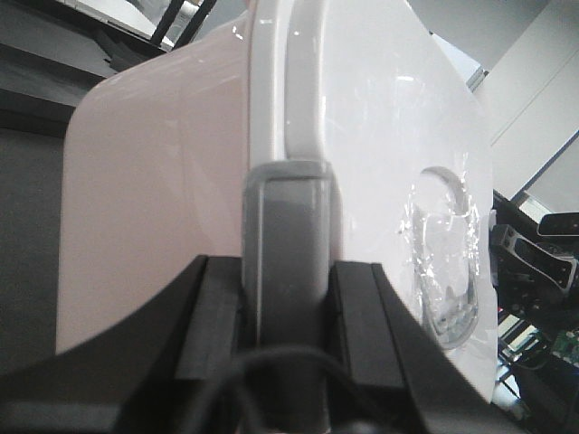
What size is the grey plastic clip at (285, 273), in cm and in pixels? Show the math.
Physical span ≈ 4.1 cm
Opposite edges: (284, 342), (288, 161)
Span in the image = √((288 - 284)² + (342 - 161)²) = 181 px
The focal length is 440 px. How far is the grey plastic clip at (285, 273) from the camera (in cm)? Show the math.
Distance from the camera = focal length × physical span / span in the image = 440 × 4.1 / 181 = 10.0 cm
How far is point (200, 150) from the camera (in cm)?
15.1
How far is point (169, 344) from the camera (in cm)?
7.3
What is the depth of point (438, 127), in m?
0.205
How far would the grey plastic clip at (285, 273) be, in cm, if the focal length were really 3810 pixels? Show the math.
Distance from the camera = focal length × physical span / span in the image = 3810 × 4.1 / 181 = 86.3 cm
